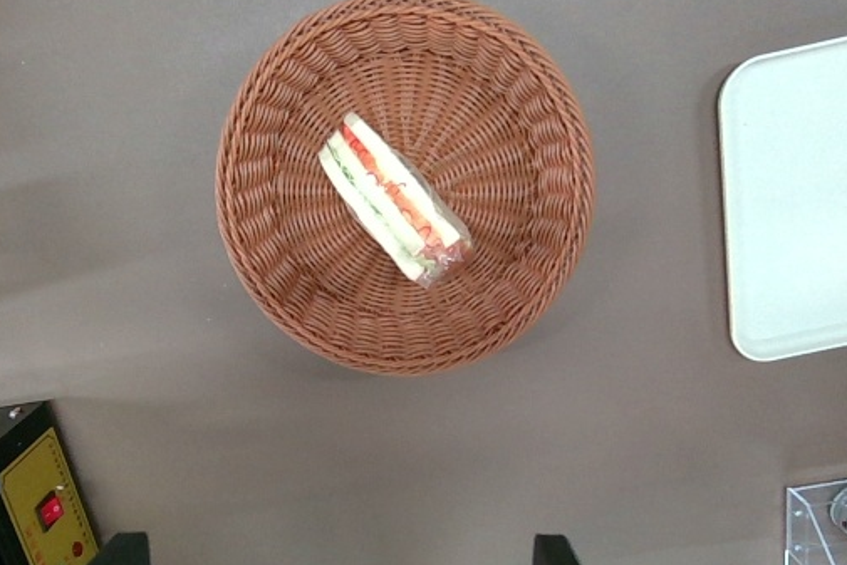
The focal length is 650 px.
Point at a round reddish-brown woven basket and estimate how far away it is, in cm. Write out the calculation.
Position in the image: (275, 277)
Edges: (215, 181), (592, 181)
Apparent size = 592 - 215 = 377 px
True size ≈ 29.2 cm
Distance from the camera = focal length · true size / apparent size = 650 · 29.2 / 377 = 50.3 cm
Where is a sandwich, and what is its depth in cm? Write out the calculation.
Position in the image: (391, 198)
Edges: (362, 224), (419, 174)
Apparent size = √((419 - 362)² + (224 - 174)²) = 76 px
True size ≈ 5.4 cm
Distance from the camera = focal length · true size / apparent size = 650 · 5.4 / 76 = 46.2 cm
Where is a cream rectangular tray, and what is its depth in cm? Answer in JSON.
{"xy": [836, 195], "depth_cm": 55.7}
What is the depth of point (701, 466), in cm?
64.2
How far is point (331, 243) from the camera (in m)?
0.564
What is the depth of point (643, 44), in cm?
52.3
